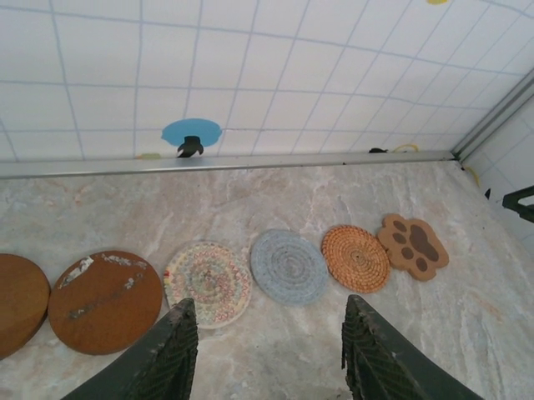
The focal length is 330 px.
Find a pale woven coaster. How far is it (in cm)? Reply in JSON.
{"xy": [206, 272], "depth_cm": 39.4}
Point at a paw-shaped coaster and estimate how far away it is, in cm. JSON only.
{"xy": [415, 252], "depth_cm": 51.1}
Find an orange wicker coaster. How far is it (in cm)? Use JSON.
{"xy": [356, 257], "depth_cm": 47.2}
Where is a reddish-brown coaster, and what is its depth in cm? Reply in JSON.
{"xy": [104, 303], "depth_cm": 33.6}
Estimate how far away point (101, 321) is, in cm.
32.6
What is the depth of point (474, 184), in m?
0.69
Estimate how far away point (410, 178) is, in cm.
63.4
